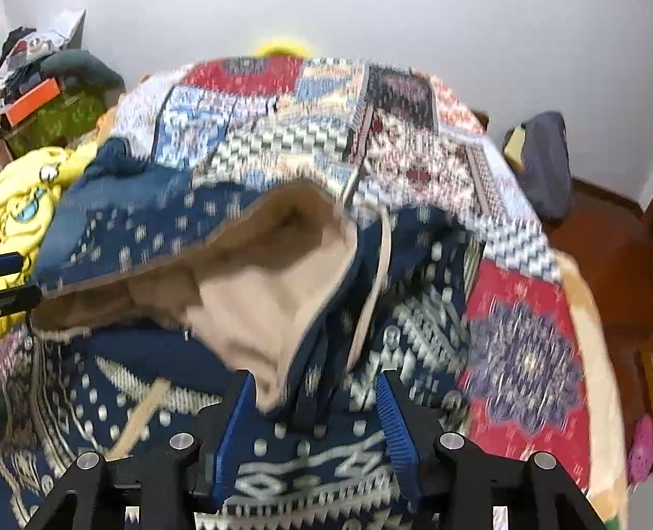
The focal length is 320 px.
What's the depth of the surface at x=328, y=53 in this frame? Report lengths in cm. 115.9 cm
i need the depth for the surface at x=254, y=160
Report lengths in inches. 16.7 in
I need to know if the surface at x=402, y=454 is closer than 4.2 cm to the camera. No
